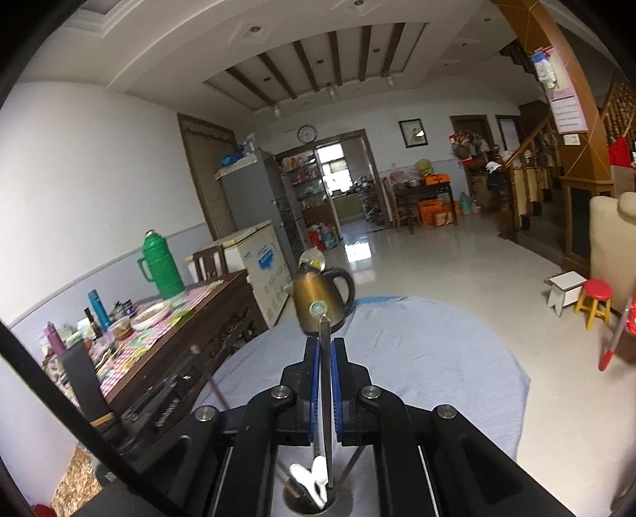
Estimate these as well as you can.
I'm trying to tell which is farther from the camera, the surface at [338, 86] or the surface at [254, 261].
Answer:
the surface at [338, 86]
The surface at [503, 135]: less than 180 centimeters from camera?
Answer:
no
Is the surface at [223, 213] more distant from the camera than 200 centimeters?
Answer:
yes
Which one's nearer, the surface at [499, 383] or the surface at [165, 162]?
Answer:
the surface at [499, 383]
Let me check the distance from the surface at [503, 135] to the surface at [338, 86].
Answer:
382 centimeters
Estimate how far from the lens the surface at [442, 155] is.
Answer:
403 centimeters
